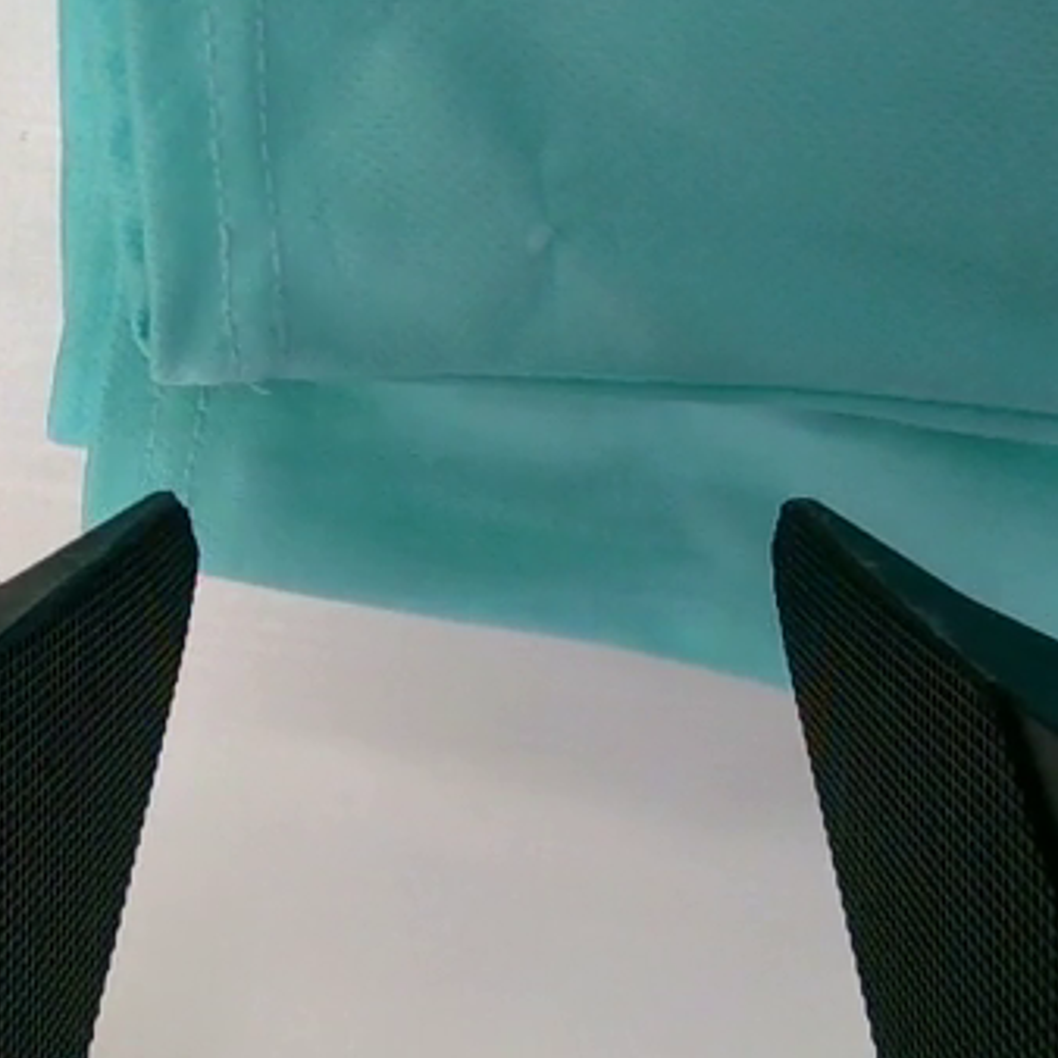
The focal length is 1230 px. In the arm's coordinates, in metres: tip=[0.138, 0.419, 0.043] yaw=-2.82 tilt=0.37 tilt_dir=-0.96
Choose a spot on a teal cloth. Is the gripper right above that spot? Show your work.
Teal cloth: at (671, 73)
Spot straight below the gripper: (501, 400)
Offset right in the image ≈ 0.020 m
Offset up in the image ≈ 0.047 m
Image right, in the arm's axes = (cos(yaw), sin(yaw)) = (cos(-2.82), sin(-2.82)) = (-0.949, -0.316)
Image up, in the arm's axes = (-sin(yaw), cos(yaw)) = (0.316, -0.949)
Move = offset right × image right + offset up × image up = 0.020 × (-0.949, -0.316) + 0.047 × (0.316, -0.949) = (-0.004, -0.051) m
Goal = tip + move = (0.138, 0.419) + (-0.004, -0.051) = (0.134, 0.368) m
Distance to move = √((-0.004)² + (-0.051)²) = 0.051 m
Lined up (within 0.02 m)? 0.051 ≥ 0.02, so no
